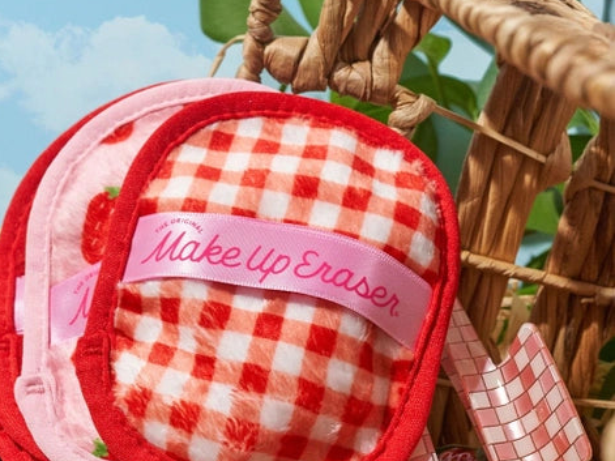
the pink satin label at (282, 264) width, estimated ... 18 millimetres.
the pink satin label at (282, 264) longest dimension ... 83 millimetres.
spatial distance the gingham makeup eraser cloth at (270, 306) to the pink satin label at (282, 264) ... 12 millimetres.
